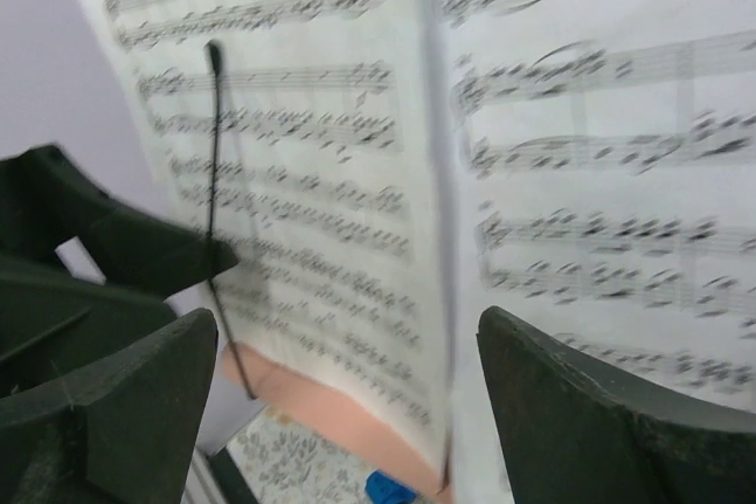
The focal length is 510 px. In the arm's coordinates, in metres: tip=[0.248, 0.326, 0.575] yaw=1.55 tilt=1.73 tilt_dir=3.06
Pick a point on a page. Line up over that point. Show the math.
Page: at (645, 77)
Spot straight below the gripper: (451, 487)
Error right in the picture ~ 0.089 m
Error up in the picture ~ 0.011 m
Picture right, in the arm's axes = (cos(yaw), sin(yaw)) = (cos(1.55), sin(1.55)) = (0.021, 1.000)
Picture up, in the arm's axes = (-sin(yaw), cos(yaw)) = (-1.000, 0.021)
Move = error right * picture right + error up * picture up = 0.089 * (0.021, 1.000) + 0.011 * (-1.000, 0.021) = (-0.009, 0.089) m
Goal = tip + move = (0.248, 0.326) + (-0.009, 0.089) = (0.239, 0.415) m
Length of the move = sqrt((-0.009)**2 + 0.089**2) = 0.089 m
Lined up before the move (within 0.02 m)? 0.089 >= 0.02, so no
